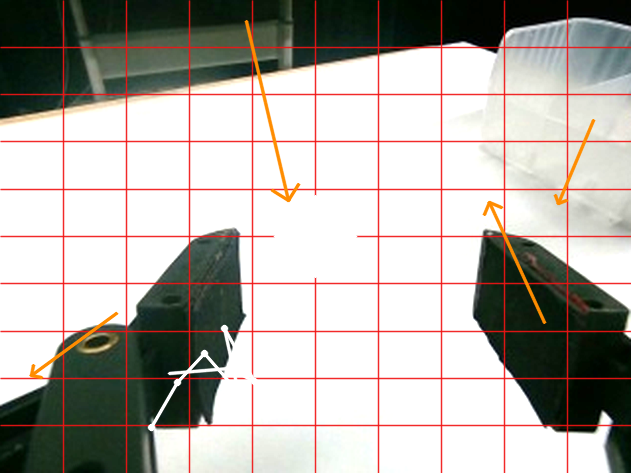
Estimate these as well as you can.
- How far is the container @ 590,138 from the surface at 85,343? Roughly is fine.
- 33 centimetres
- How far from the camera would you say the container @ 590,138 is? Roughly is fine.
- 29 centimetres
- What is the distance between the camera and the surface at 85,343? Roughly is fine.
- 7 centimetres
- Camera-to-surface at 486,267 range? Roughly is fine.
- 10 centimetres
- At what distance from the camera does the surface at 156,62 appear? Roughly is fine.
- 155 centimetres
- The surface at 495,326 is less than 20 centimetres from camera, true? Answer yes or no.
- yes
